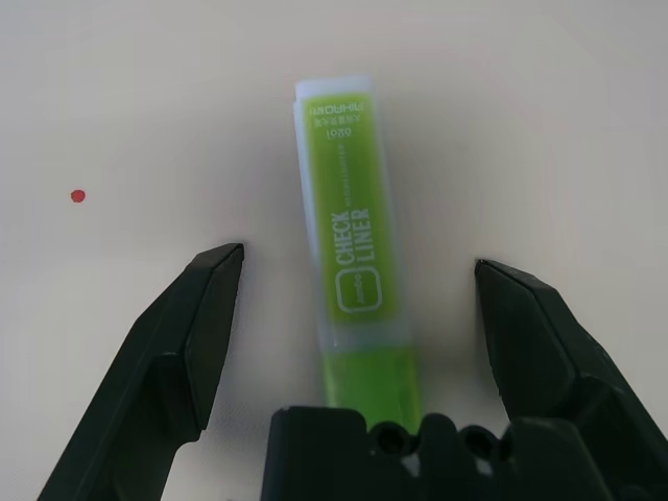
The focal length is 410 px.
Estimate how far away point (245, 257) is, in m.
0.12
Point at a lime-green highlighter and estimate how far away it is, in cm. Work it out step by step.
Pixel: (362, 315)
Edge pixels: (313, 262), (398, 251)
Size in the image = √((398 - 313)² + (262 - 251)²) = 86 px
Actual size ≈ 2.3 cm
Depth = focal length × actual size / size in the image = 410 × 2.3 / 86 = 11.0 cm
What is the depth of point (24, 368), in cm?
11.9
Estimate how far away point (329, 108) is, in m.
0.11
